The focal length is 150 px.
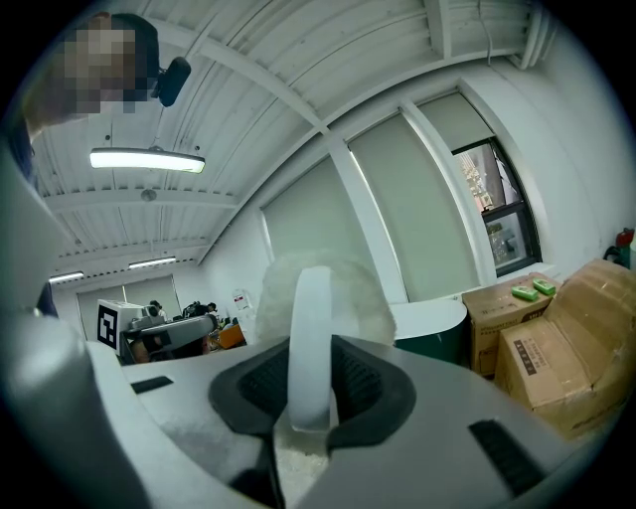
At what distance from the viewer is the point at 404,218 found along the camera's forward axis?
137.1 centimetres

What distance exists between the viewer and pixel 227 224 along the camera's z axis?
2643 millimetres

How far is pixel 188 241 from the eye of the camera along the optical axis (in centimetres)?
276.6

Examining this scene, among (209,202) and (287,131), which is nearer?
(287,131)

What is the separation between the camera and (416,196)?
127.3 centimetres

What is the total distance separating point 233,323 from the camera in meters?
3.065

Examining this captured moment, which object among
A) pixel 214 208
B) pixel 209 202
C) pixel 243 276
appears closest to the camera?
pixel 209 202

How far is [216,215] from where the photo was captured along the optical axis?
249.7 cm

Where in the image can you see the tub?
[429,321]

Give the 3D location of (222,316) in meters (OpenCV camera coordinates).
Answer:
(-2.638, 1.631, 3.585)

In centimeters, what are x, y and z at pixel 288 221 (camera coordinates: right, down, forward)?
(-42.7, -52.7, 213.7)

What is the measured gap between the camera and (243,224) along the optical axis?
8.188 ft

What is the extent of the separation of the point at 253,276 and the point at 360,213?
2017mm

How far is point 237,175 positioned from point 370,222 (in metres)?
1.892

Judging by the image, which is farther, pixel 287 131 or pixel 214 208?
pixel 214 208

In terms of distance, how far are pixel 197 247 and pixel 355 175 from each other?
3.549 metres

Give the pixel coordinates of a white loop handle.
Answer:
[310,338]

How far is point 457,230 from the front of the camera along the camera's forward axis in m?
1.109

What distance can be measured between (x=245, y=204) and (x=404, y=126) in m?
2.553
